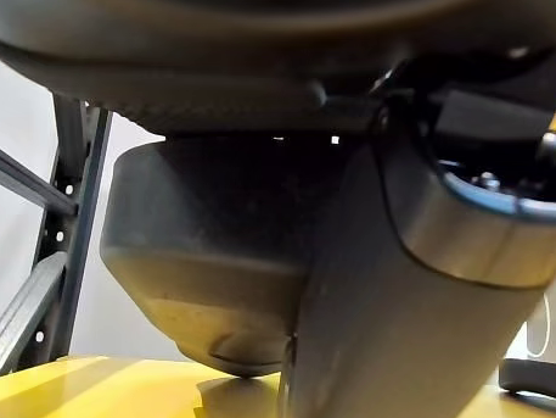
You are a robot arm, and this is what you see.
Work out how far the surface at (170, 11) is from the camera's viewpoint. Answer: Depth: 4.9 centimetres.
please estimate depth for the surface at (220, 132) Answer: I'd estimate 7.8 centimetres.
I need to know if the surface at (264, 188) is closer than 3.7 centimetres to the camera. Answer yes or no. Answer: No.
Is it the surface at (377, 223) or the surface at (123, 218) that's farther from the camera? Answer: the surface at (123, 218)
The surface at (437, 371) is how far from the camera? Answer: That's 6.8 centimetres.
Camera distance of the surface at (297, 364)? Answer: Close to 8.7 centimetres.
